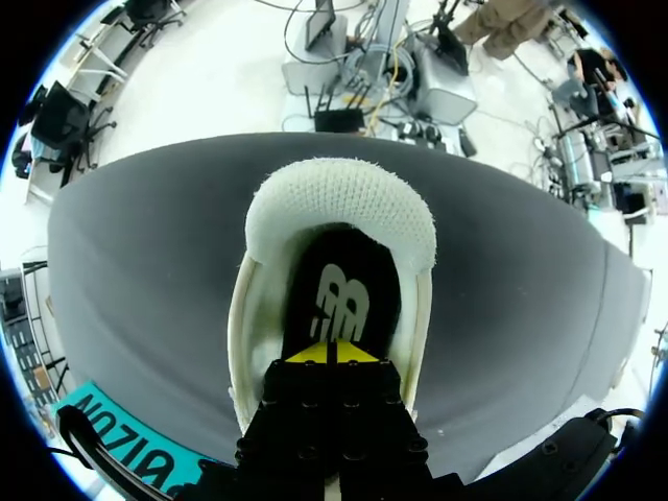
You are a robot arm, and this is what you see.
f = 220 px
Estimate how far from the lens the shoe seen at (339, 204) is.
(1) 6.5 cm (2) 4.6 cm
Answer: 1
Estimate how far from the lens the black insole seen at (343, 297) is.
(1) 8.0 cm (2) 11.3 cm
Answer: 2
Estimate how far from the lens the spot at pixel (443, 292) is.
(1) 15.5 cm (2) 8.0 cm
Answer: 1
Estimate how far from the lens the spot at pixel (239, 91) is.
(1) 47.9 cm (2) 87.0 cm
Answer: 2
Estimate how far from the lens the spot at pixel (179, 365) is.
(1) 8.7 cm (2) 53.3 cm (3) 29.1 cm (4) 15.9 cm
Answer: 4
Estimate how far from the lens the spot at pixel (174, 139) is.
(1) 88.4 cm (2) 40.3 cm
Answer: 1
